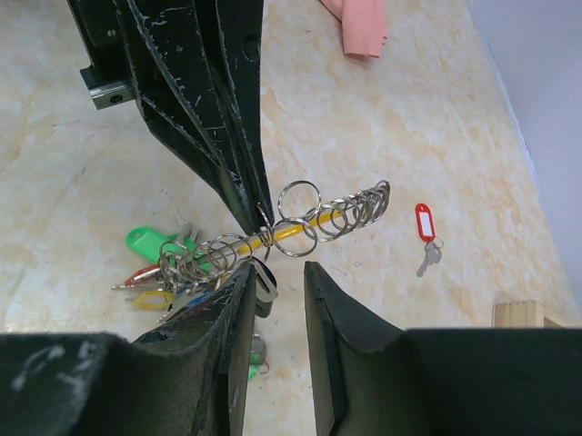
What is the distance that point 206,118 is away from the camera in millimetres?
136

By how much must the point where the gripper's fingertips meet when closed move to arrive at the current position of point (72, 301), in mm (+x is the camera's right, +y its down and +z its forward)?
(-146, 35, 93)

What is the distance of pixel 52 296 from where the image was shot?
238mm

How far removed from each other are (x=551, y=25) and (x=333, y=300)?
0.690 m

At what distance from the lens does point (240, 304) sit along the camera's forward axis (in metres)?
0.101

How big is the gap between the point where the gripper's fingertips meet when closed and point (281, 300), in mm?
171

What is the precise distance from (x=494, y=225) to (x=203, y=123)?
47.5cm

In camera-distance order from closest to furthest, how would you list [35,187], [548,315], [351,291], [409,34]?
[35,187]
[351,291]
[548,315]
[409,34]

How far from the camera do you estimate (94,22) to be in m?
0.122

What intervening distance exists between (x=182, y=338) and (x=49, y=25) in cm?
34.0

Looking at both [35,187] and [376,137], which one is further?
[376,137]

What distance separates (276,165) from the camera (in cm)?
35.4

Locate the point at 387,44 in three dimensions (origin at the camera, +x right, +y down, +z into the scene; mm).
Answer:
(138, -252, 505)

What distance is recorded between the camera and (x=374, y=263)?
0.373 metres

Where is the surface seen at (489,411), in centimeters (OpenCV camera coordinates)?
(1.7, 1.6, 3.0)

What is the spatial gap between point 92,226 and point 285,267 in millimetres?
159

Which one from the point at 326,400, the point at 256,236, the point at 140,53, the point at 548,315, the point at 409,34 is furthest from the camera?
the point at 409,34

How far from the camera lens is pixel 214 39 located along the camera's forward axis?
0.422ft

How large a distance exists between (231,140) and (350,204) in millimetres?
67

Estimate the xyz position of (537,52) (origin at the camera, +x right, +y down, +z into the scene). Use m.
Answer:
(0.402, -0.275, 0.574)

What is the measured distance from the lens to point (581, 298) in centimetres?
52.6

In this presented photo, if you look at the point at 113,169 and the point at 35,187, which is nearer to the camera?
the point at 35,187

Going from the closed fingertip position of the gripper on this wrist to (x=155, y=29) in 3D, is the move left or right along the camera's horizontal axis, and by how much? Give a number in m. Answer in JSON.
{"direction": "left", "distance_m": 0.039}

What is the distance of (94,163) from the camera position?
27.7cm

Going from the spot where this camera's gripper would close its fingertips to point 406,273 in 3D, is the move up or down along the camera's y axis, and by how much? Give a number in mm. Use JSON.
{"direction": "down", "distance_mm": 38}

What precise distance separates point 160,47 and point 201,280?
0.117m

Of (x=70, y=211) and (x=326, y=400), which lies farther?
(x=70, y=211)
